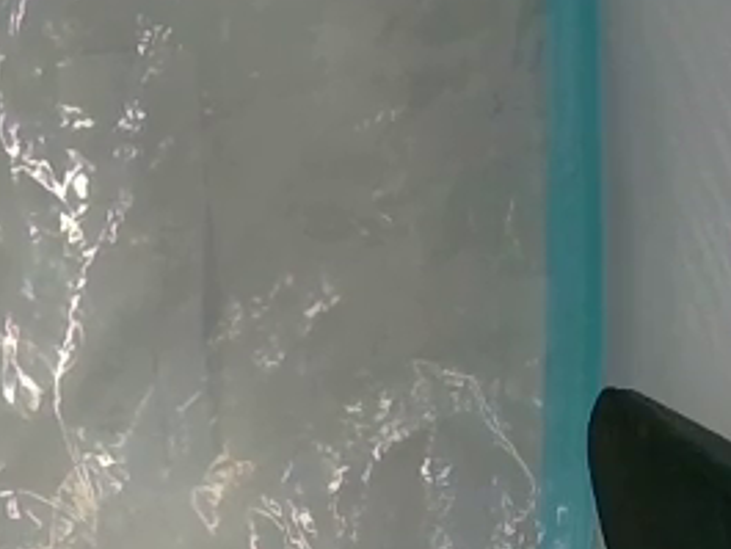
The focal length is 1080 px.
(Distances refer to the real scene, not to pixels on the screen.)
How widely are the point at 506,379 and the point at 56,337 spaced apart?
0.126 metres

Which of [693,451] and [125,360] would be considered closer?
[693,451]

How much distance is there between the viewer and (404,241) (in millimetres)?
289

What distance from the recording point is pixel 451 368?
293 millimetres

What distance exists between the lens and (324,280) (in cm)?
29.3

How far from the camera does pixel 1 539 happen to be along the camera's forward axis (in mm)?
313

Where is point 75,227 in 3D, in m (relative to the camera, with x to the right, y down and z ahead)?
(-0.081, -0.013, 0.297)

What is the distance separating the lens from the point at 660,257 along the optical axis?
0.934 feet

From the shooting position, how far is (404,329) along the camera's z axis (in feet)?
0.961

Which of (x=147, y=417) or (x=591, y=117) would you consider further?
(x=147, y=417)

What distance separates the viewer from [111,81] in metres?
0.290

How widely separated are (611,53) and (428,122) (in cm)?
4.9

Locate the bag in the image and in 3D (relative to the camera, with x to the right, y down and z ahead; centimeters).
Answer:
(92, 155), at (-7.5, -3.3, 29.3)

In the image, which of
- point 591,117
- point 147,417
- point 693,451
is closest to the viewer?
point 693,451

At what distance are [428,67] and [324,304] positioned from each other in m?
0.069

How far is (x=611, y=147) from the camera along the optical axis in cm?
28.2

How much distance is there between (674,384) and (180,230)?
138 mm

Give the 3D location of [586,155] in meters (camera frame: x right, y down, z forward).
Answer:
(0.056, -0.030, 0.282)
